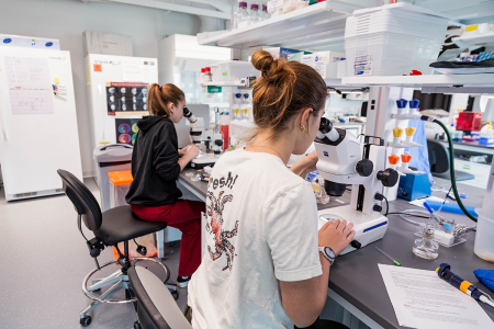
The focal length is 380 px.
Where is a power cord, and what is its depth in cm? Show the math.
Position in the image: (450, 165)
Edges: (433, 116), (473, 220)
Apparent size = sqrt((473 - 433)^2 + (220 - 116)^2) = 111 px
Actual size ≈ 42.4 cm
Distance = focal length * actual size / apparent size = 380 * 42.4 / 111 = 145.2 cm
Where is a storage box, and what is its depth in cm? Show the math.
Position in the image: (390, 54)
Edges: (347, 55), (438, 53)
Apparent size = sqrt((438 - 347)^2 + (55 - 53)^2) = 91 px
Actual size ≈ 32.2 cm
Distance = focal length * actual size / apparent size = 380 * 32.2 / 91 = 134.5 cm
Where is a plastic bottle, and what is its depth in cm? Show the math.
Position in the image: (225, 128)
Edges: (224, 112), (225, 148)
Apparent size = sqrt((225 - 224)^2 + (148 - 112)^2) = 36 px
Actual size ≈ 25.9 cm
Distance = focal length * actual size / apparent size = 380 * 25.9 / 36 = 273.4 cm
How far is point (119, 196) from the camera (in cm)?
233.2
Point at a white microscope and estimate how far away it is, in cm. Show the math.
Position in the image: (361, 179)
Edges: (326, 118), (372, 241)
Apparent size = sqrt((372 - 326)^2 + (241 - 118)^2) = 131 px
Actual size ≈ 42.2 cm
Distance = focal length * actual size / apparent size = 380 * 42.2 / 131 = 122.4 cm
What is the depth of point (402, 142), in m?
1.598
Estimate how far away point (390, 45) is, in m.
1.312
